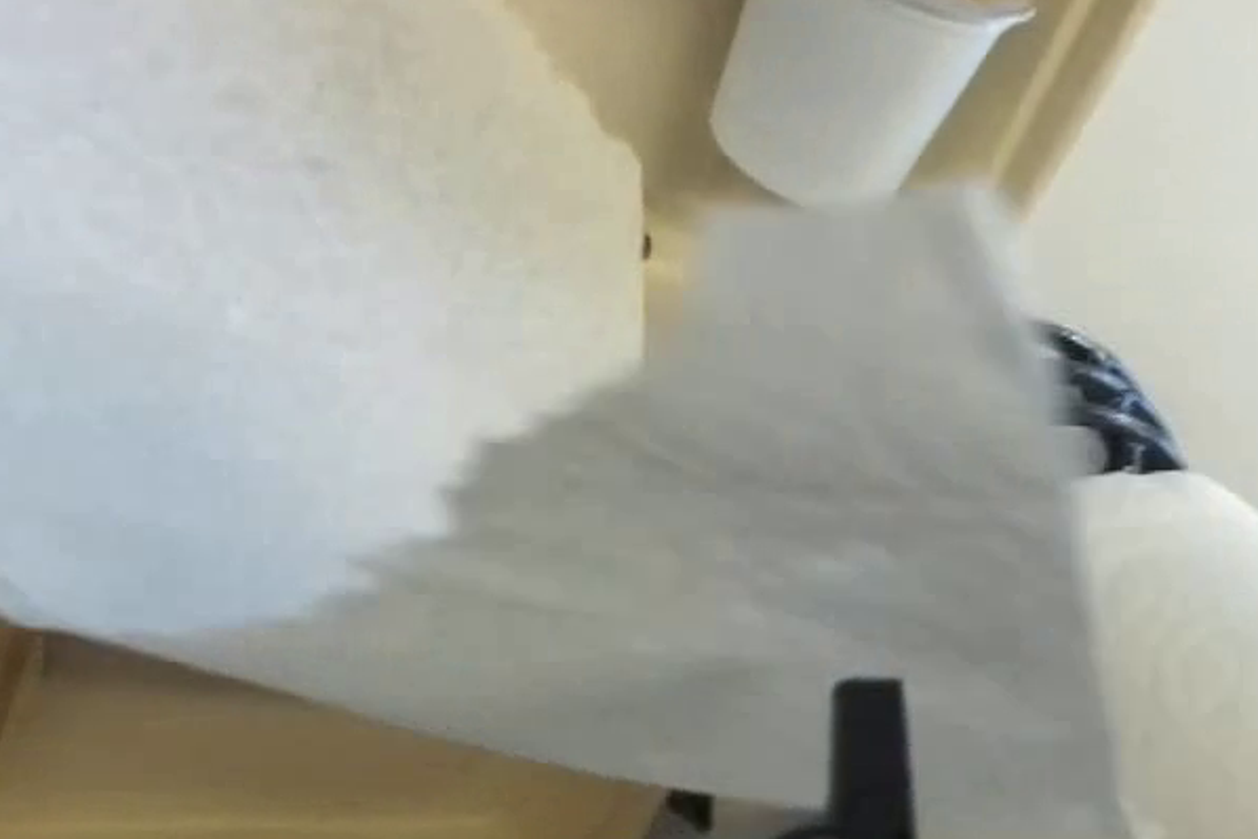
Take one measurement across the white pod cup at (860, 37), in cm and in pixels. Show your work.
Real size ≈ 4.2 cm
Opposite edges: (742, 10), (980, 66)
Size in pixels = √((980 − 742)² + (66 − 10)²) = 244 px
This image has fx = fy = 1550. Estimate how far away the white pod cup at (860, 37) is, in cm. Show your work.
Distance = focal length × real size ÷ size in pixels = 1550 × 4.2 ÷ 244 = 26.7 cm
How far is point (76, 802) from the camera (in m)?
0.333
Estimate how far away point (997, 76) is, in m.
0.280
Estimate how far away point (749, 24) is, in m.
0.268
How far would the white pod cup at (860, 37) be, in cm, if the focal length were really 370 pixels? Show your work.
Distance = focal length × real size ÷ size in pixels = 370 × 4.2 ÷ 244 = 6.4 cm
